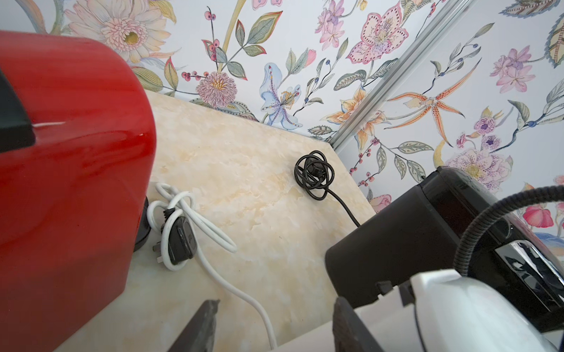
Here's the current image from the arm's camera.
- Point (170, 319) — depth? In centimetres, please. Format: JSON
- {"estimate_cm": 23.1}
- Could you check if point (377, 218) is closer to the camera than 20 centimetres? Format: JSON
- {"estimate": false}
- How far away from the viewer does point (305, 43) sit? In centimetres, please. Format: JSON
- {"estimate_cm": 54.6}
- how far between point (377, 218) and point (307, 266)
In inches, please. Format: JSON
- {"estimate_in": 5.2}
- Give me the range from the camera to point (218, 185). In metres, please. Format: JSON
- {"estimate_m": 0.383}
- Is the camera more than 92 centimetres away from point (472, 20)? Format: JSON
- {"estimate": false}
